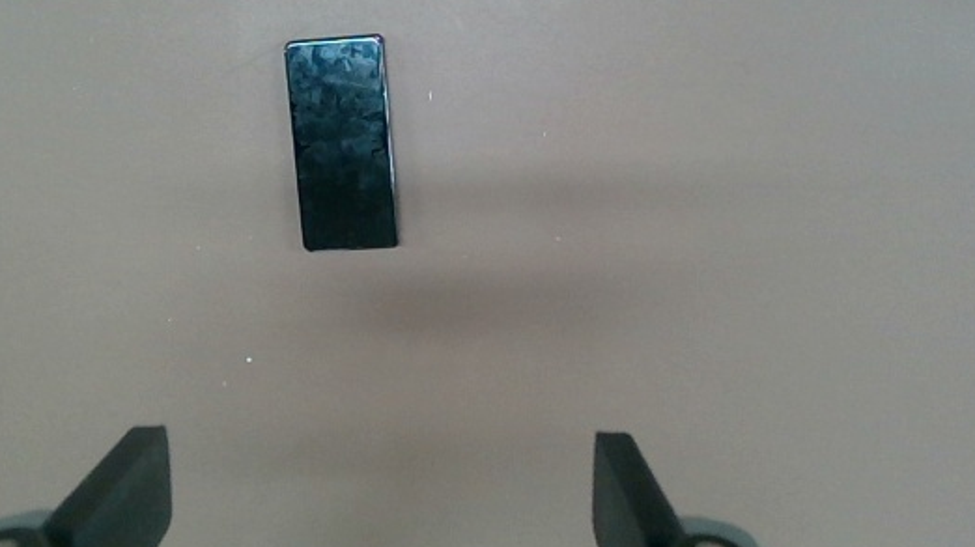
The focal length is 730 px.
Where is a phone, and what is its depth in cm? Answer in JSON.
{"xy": [333, 75], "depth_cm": 52.5}
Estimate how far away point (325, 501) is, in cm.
58.4
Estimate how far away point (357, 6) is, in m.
0.52
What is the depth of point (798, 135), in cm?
53.5
